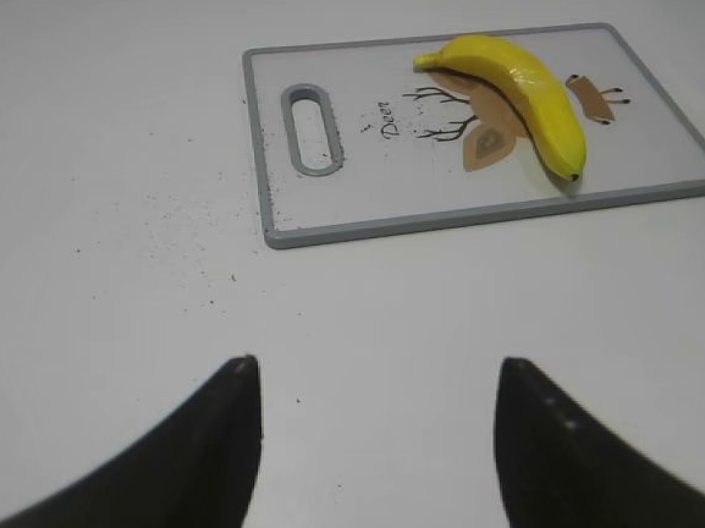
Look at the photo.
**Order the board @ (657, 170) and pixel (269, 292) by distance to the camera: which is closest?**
Pixel (269, 292).

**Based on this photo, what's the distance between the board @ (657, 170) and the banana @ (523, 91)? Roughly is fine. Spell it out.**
Twelve centimetres.

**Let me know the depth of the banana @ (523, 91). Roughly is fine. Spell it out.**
Forty-six centimetres.

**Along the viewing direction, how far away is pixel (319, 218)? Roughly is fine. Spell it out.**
Forty-two centimetres.

